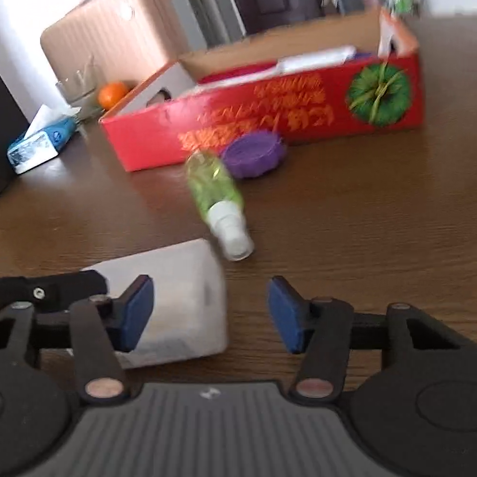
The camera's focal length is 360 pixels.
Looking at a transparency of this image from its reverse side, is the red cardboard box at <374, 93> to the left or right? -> Left.
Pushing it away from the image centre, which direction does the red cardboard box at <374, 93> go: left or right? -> Right.
